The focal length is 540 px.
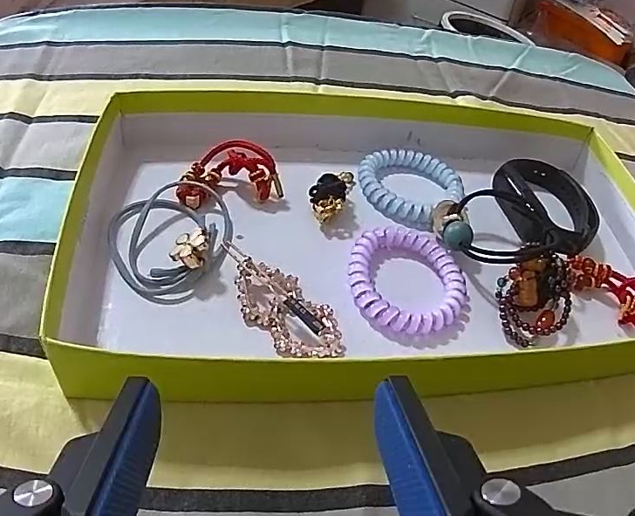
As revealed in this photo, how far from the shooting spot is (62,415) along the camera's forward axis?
162mm

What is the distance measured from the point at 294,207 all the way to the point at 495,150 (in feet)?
0.42

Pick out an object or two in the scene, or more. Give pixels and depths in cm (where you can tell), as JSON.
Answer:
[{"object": "purple coil band", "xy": [408, 282]}, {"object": "rose-gold clip", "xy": [290, 311], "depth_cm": 20.5}, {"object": "blue coil band", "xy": [408, 188]}, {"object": "bead bracelet", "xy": [535, 306]}, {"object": "black wristband", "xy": [543, 196]}, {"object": "lime-green shallow box", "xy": [191, 376], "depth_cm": 15.9}]

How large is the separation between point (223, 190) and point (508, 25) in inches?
47.25

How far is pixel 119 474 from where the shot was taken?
3.28 inches

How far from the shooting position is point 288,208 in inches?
9.65

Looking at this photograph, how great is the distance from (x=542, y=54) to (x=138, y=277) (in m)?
0.40

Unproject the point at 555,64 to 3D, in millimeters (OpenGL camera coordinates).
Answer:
(214, 169, -421)

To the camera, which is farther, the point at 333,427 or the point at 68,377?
the point at 333,427

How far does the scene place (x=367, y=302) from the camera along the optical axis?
209 mm

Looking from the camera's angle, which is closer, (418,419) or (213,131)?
(418,419)

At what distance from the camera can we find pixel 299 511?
157mm

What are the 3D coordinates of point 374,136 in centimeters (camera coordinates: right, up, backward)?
(3.1, 6.4, -27.8)

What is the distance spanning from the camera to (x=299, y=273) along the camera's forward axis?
22.0 cm

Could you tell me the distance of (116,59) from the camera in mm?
326

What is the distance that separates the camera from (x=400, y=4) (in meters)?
1.26

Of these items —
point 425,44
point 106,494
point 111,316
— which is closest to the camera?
point 106,494

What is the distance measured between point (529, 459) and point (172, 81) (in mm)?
286
